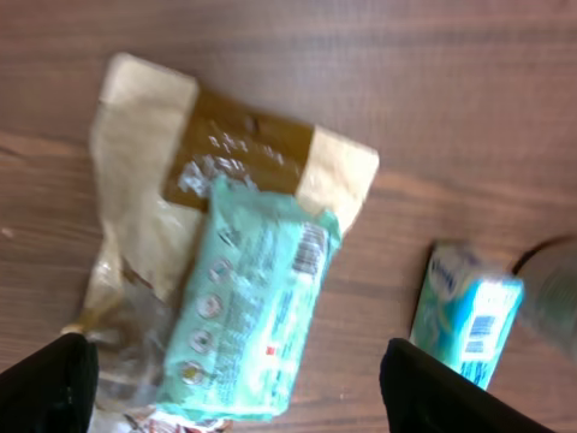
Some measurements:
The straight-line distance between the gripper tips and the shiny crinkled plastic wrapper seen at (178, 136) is 12.7 cm.
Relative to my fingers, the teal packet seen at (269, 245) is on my right.
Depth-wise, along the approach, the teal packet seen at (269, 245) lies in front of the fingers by 9.7 cm.
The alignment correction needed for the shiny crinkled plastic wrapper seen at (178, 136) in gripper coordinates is 2.7 cm to the left and 2.3 cm up.
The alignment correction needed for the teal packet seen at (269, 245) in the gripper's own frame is 1.8 cm to the right and 2.6 cm down.
